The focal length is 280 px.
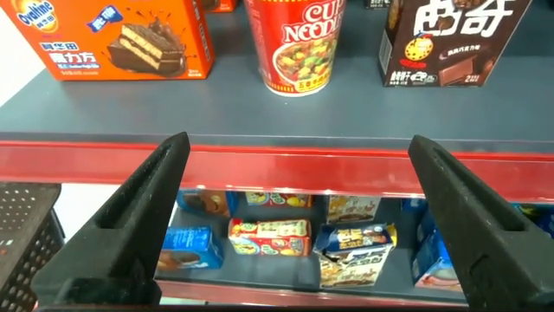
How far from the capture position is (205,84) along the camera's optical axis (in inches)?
11.18

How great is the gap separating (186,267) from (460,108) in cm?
51.2

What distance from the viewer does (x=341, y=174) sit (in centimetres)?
22.9

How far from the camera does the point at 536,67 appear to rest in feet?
0.901

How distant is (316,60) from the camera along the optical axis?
0.766 ft

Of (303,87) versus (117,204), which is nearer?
(117,204)

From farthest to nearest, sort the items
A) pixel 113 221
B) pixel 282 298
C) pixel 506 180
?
1. pixel 282 298
2. pixel 506 180
3. pixel 113 221

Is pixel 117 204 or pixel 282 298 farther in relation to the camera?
pixel 282 298

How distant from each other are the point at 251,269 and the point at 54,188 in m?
0.365

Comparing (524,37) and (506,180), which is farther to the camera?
(524,37)

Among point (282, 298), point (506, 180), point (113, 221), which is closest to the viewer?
point (113, 221)

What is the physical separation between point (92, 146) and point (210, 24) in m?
0.221

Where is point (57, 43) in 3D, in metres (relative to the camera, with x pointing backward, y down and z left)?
(-0.272, -0.112, 0.211)

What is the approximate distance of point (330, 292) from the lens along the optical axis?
518 mm

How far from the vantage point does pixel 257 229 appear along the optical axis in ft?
1.709

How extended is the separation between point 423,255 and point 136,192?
52.1cm

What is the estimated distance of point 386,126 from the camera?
0.231 metres

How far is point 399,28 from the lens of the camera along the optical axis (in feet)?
0.728

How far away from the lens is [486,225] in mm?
78

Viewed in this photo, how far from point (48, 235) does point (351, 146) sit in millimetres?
304

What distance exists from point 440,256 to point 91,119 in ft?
1.621

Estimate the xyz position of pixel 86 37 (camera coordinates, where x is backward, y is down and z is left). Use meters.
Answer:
(-0.264, -0.115, 0.179)

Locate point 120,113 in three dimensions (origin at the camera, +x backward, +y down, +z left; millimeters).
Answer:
(-264, -44, 145)
